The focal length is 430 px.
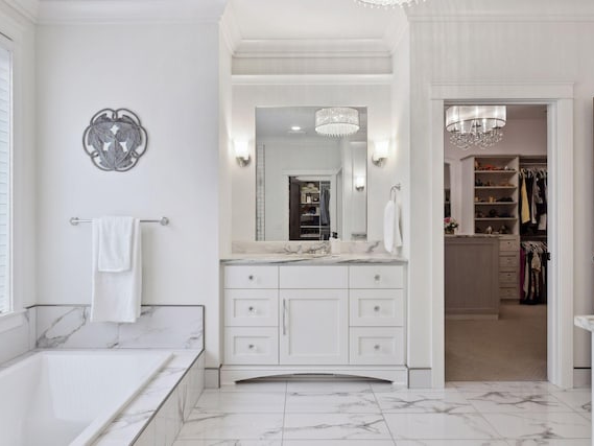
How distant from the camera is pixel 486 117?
4384 mm

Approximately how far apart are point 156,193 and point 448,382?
2431mm

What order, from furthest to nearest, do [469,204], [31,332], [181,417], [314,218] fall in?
[469,204] > [314,218] > [31,332] > [181,417]

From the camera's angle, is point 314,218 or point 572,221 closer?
point 572,221

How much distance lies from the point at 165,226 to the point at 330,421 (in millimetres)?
1620

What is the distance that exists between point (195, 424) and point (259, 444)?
0.44 meters

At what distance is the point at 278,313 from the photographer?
303cm

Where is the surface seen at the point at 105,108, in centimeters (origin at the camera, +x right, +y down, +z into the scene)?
(-129, -78, 294)

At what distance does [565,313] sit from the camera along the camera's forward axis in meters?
2.95

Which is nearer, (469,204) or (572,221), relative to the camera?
(572,221)

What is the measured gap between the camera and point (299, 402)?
2746 mm

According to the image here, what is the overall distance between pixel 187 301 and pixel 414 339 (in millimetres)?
1579

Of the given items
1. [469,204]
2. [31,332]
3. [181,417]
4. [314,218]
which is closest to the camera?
[181,417]

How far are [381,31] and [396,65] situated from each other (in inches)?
10.6

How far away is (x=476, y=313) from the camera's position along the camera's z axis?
16.6 ft

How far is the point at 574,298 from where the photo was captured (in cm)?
297

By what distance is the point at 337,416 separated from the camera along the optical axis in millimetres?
2544

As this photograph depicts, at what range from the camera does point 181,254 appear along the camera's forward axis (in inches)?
116

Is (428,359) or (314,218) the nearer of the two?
(428,359)

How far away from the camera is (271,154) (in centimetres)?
364

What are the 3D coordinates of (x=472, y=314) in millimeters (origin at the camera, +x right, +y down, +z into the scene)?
(2049, 1074, 5063)

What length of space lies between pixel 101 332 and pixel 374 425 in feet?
6.12

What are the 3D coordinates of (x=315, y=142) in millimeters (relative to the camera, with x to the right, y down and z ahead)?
(158, -675, 3646)
